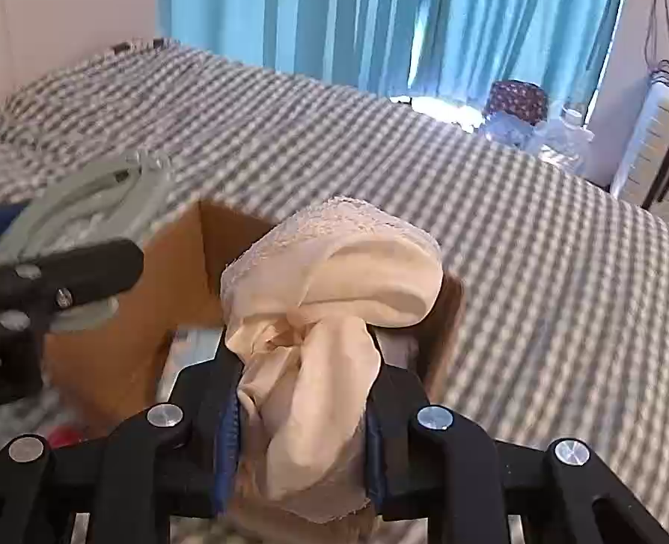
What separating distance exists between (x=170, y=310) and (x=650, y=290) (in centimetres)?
46.6

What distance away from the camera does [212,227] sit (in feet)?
1.17

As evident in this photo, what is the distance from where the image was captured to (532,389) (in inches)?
13.56

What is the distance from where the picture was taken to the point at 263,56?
1151mm

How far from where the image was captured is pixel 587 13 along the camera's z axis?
5.303 feet

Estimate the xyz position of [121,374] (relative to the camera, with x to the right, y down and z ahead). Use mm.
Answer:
(-158, 82, 317)

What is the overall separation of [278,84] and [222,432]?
2.272 ft

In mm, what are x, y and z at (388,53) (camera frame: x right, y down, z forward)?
(246, -923, 1806)

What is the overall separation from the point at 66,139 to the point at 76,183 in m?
0.46

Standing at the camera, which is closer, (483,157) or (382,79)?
(483,157)

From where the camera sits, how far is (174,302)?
36.0cm

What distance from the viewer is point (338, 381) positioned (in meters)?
0.09

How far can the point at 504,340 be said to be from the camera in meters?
0.39

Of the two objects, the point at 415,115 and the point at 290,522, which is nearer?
the point at 290,522

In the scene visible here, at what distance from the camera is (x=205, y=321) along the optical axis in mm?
385

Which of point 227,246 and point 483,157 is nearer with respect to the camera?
point 227,246

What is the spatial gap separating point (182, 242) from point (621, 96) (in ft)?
6.76
